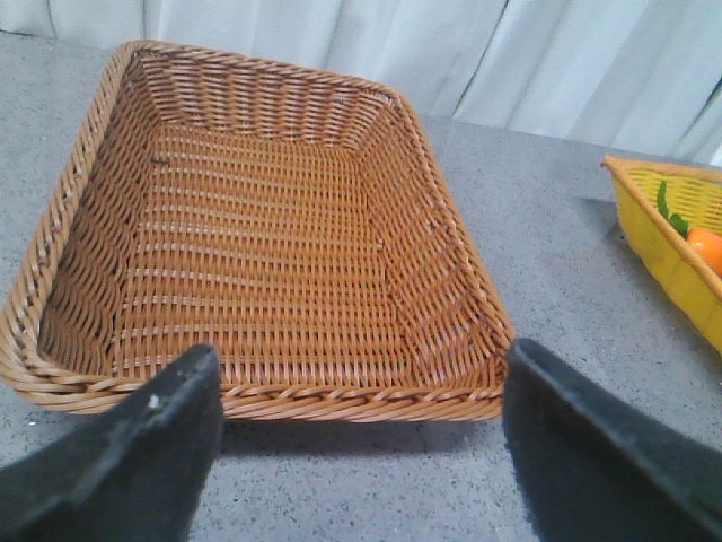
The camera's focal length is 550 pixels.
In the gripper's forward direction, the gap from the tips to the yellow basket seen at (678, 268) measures 31.3 cm.
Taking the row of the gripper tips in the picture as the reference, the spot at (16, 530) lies below it.
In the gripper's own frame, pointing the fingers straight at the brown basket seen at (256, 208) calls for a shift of 7.3 cm left and 4.4 cm down.
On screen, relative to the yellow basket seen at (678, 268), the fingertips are lower.
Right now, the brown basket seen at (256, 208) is 31.1 cm from the gripper tips.
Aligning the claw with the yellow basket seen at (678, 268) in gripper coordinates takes 25.7 cm right and 10.0 cm down.
